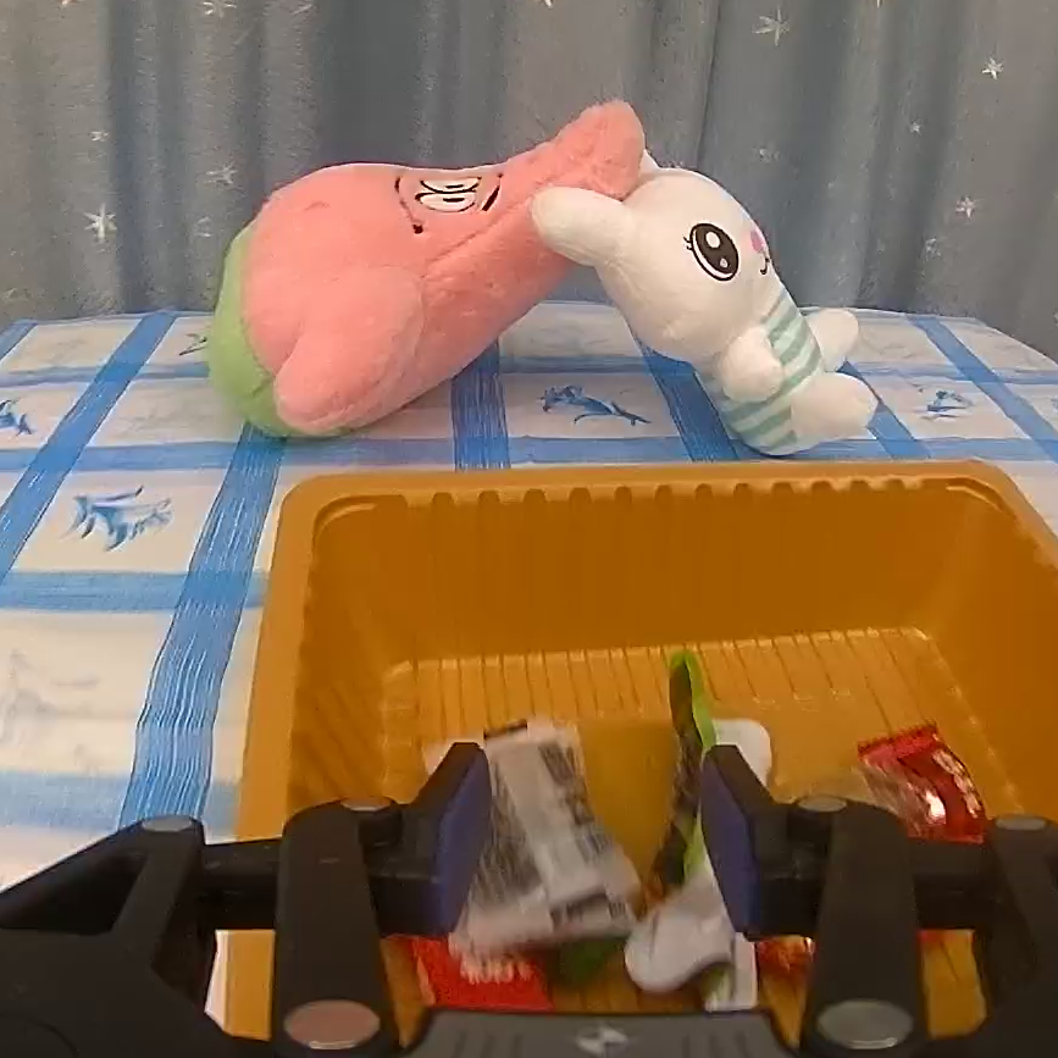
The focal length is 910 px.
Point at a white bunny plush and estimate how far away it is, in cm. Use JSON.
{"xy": [735, 308], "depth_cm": 40.7}
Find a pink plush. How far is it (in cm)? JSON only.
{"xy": [393, 308], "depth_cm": 38.4}
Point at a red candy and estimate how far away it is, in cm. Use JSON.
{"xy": [924, 785], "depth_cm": 27.3}
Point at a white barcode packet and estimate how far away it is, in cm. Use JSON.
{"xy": [546, 846], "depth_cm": 21.9}
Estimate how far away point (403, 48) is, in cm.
61.2
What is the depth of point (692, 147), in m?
0.619
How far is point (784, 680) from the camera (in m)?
0.327
